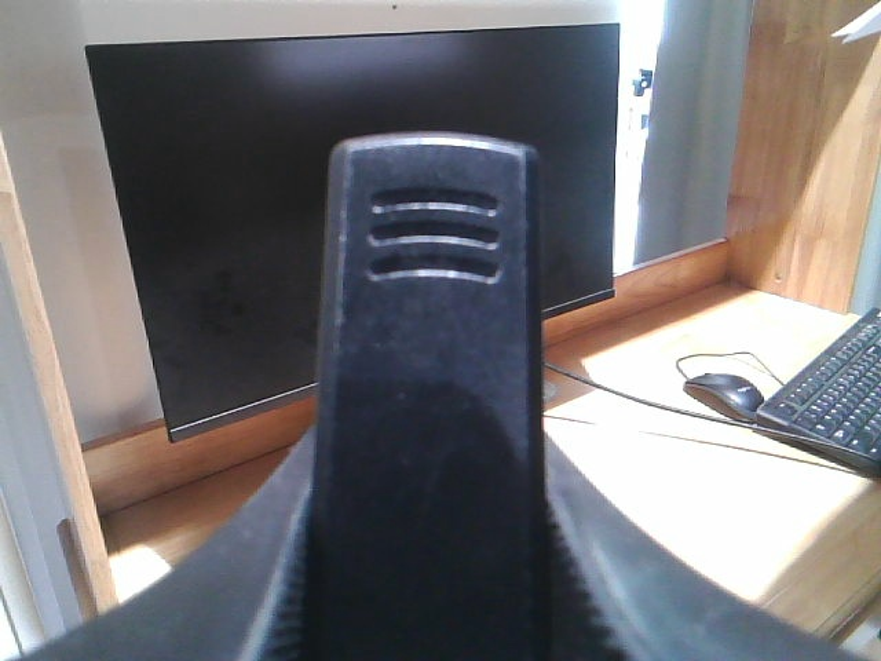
Input: Which one's nearer, the stapler or the black keyboard? Reply in plain English.
Output: The stapler is closer to the camera.
Input: how big is the black computer mouse lengthwise
Reply in plain English.
Output: 8.3 cm end to end.
Input: Where along the depth axis is the black computer mouse, counting from the camera? Reply in plain English.
Output: Around 81.0 cm.
